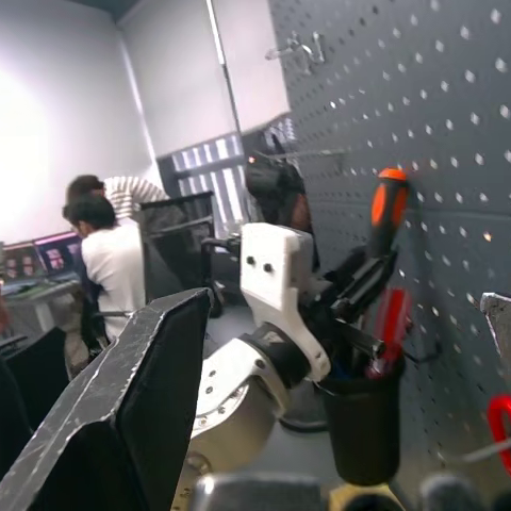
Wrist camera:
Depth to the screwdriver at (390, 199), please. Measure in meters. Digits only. 0.369
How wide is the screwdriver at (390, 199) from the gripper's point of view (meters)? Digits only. 0.028
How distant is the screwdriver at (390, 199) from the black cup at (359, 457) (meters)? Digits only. 0.219
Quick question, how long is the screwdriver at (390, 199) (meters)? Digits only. 0.080
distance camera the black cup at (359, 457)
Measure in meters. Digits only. 0.346
